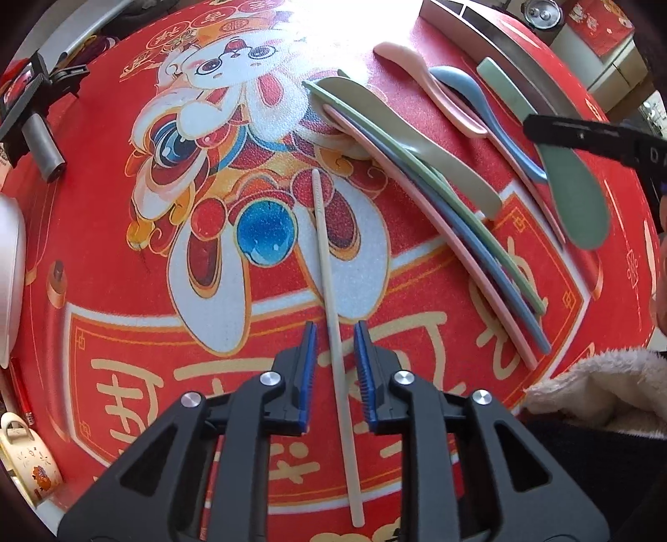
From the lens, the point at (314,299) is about 5.3 in away.
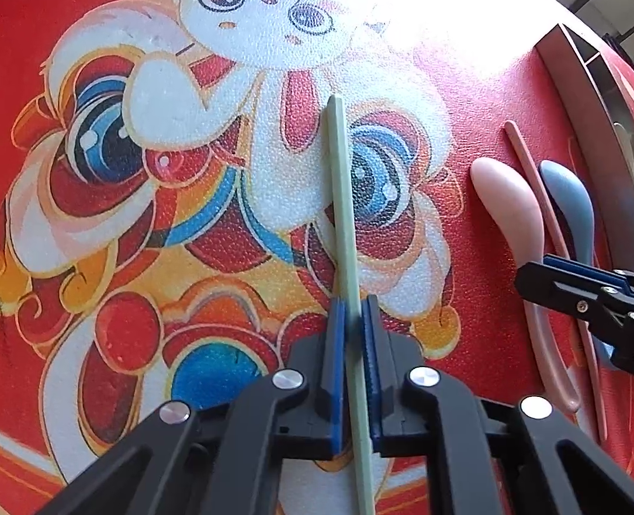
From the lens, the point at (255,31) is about 6.2 in away.
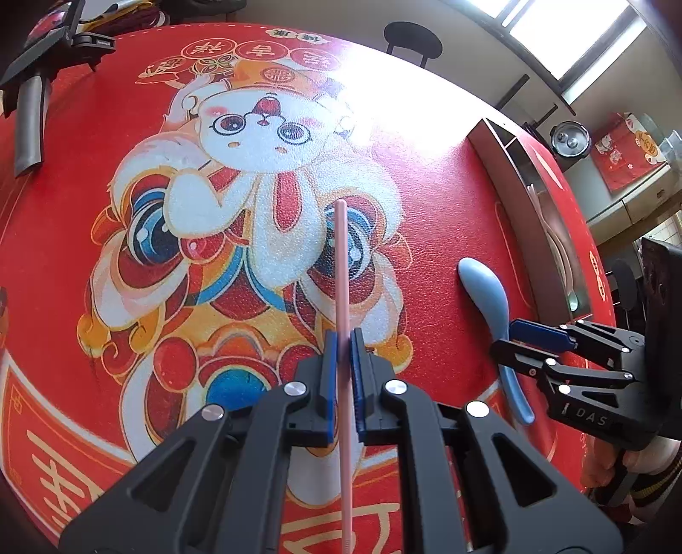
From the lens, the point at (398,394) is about 3.0 in away.
